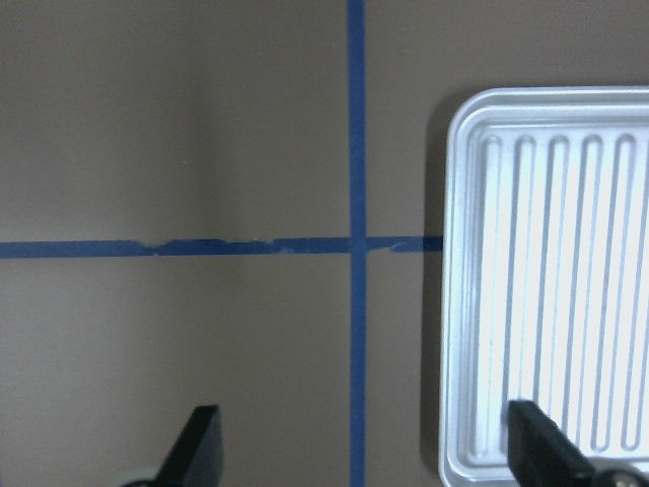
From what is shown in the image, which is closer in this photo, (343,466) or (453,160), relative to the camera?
(453,160)

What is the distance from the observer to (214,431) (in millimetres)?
137

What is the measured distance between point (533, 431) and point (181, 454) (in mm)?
92

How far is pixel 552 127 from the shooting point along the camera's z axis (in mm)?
273

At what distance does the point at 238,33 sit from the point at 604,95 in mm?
212

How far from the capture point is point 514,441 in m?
0.141

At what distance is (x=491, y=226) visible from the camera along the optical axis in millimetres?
282

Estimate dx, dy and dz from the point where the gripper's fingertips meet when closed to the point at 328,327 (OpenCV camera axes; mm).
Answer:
(-11, -6, 133)

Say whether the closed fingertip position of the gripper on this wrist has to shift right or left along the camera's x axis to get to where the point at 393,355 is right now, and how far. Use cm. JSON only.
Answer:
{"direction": "right", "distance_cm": 3.1}

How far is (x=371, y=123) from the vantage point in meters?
0.274

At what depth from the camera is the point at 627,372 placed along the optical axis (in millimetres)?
301

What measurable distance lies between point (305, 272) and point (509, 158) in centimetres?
13.8

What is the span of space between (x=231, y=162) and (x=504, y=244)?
17.0 centimetres

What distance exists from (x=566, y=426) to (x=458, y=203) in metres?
0.165

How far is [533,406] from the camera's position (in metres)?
0.139

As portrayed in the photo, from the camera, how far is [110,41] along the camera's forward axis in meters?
0.265

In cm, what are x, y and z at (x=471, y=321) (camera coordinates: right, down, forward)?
(8.9, 4.8, 29.2)

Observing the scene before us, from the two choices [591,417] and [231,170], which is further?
[591,417]

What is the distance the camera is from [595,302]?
295mm

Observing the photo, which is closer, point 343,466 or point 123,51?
point 123,51

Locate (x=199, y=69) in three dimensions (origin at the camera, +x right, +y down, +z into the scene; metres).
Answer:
(-0.072, -0.099, 0.268)

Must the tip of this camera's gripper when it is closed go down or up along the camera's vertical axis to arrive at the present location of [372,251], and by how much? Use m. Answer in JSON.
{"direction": "up", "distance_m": 0.053}

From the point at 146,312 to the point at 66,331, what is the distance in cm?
5.2

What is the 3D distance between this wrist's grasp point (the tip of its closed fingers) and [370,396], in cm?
14.7

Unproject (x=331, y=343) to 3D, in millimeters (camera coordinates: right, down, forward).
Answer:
(3, 63, 295)
